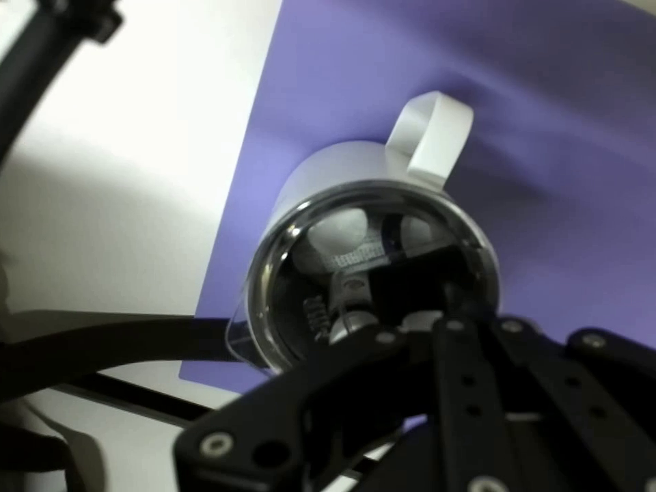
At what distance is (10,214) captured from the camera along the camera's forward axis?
10.37 inches

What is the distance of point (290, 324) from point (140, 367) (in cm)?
15.6

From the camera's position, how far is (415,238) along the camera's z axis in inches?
6.73

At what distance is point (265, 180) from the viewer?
0.256m

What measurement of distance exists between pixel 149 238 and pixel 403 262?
15.5 cm

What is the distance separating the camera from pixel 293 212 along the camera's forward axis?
160 mm

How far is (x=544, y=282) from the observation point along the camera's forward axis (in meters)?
0.271

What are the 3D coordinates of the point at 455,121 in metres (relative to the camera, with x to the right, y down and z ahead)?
(0.043, -0.042, 0.165)

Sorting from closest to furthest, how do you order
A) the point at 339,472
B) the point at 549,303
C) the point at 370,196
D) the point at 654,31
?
the point at 339,472 → the point at 370,196 → the point at 654,31 → the point at 549,303

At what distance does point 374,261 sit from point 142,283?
158mm

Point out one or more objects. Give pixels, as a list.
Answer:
- mug [335,167]

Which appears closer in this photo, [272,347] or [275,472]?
[275,472]

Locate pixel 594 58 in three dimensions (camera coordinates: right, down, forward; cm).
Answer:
(12.7, -8.9, 23.0)

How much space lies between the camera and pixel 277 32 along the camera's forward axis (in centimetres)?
23.2

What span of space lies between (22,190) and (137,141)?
0.206 ft

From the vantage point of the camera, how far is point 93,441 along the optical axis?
1.023 feet

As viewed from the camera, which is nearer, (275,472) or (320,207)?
(275,472)

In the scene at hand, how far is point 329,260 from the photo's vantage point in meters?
0.171
